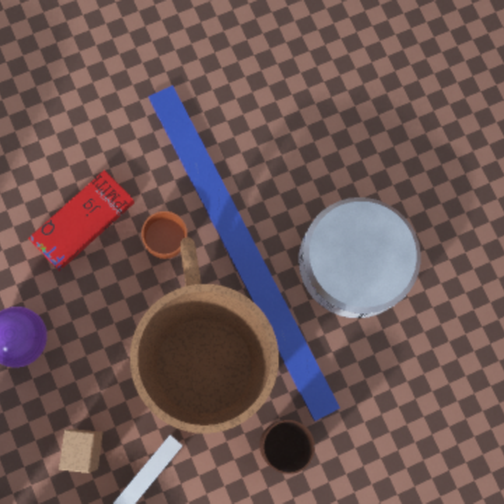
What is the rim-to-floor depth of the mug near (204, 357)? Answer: 8.4 centimeters
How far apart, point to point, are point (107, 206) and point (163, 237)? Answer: 4.7 centimeters
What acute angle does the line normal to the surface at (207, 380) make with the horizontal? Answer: 90°
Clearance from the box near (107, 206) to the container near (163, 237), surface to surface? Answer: 2.0 centimeters
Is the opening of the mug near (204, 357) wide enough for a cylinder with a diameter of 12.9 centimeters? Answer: No
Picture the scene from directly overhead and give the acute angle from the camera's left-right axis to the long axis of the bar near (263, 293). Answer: 63°
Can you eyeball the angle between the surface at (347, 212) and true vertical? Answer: 89°
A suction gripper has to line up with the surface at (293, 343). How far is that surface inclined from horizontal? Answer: 0°
